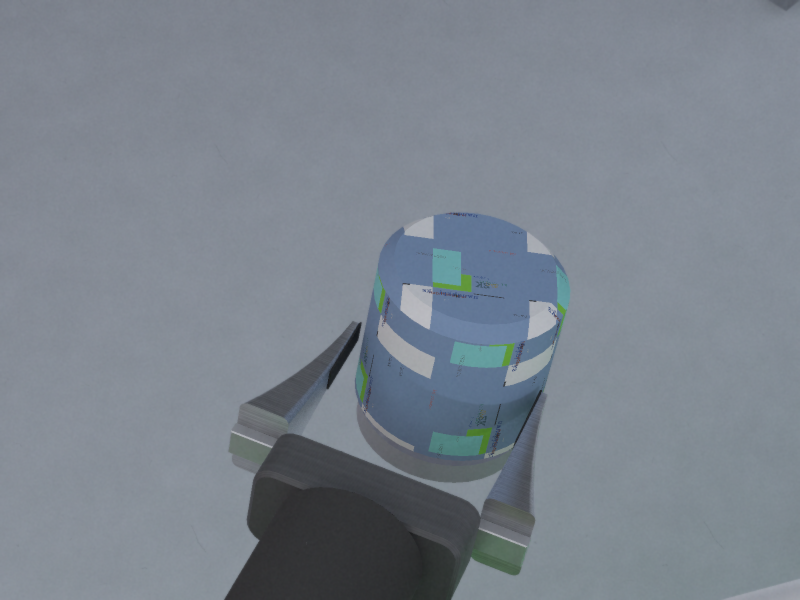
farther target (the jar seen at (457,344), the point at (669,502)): the point at (669,502)
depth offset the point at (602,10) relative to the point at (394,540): 1.70 m
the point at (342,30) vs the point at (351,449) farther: the point at (342,30)
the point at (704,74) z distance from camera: 2.44 m
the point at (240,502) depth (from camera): 2.08 m
